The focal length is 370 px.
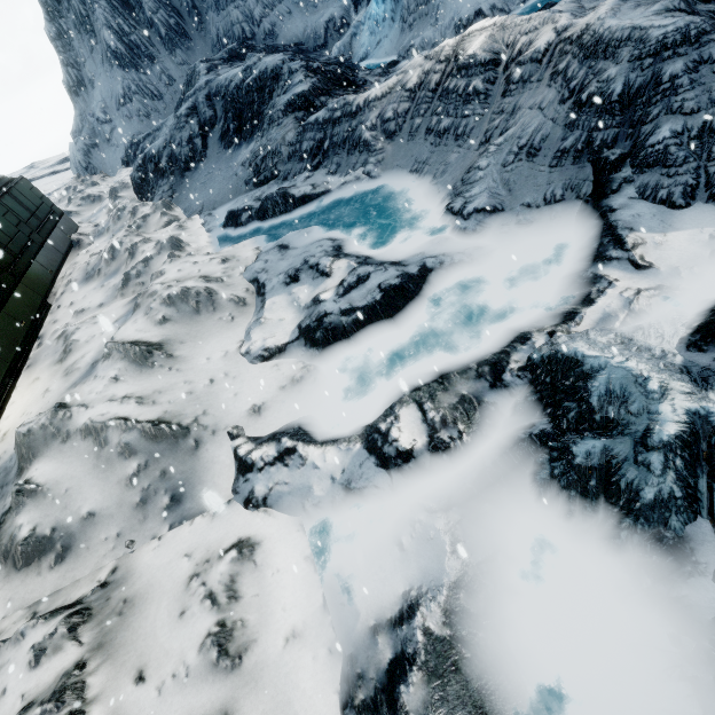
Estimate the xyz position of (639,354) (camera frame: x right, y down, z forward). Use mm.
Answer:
(3061, -30, 3984)

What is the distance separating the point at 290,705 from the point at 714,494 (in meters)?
4.26

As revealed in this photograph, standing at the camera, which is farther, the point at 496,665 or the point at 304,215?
the point at 304,215

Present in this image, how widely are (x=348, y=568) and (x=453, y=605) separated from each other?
1270 mm

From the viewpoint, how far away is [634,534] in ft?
10.9

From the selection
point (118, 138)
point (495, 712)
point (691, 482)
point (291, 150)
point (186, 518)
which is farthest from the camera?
point (118, 138)

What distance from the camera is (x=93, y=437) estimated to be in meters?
6.16

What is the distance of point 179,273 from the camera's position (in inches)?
377

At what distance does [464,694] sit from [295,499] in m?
2.72

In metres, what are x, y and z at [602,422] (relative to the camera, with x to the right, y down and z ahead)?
(2.47, 0.65, 3.71)

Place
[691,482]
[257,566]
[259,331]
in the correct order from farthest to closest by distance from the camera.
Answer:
[259,331]
[257,566]
[691,482]

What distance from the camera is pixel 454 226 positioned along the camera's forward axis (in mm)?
7132

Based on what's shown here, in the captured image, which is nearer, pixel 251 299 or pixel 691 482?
pixel 691 482

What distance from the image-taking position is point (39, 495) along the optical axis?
5683 mm

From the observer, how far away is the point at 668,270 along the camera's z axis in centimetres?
473

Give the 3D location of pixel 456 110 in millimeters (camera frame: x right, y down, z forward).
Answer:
(2331, -5807, 8634)

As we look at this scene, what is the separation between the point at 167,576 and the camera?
15.0ft

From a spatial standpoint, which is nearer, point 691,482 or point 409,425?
point 691,482

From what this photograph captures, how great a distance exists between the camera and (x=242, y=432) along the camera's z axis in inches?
234

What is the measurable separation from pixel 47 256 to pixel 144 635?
1479 centimetres

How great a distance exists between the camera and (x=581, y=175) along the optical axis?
6.15 metres

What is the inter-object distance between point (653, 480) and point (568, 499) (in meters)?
0.73

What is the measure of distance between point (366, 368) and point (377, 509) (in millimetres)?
2345
